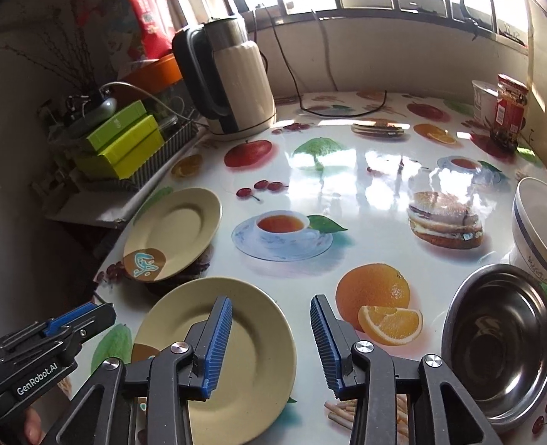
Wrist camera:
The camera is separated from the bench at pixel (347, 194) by 10.3 inches.
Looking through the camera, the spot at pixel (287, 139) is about 15.0 inches away.
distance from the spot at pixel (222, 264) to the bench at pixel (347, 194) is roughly 6.3 inches
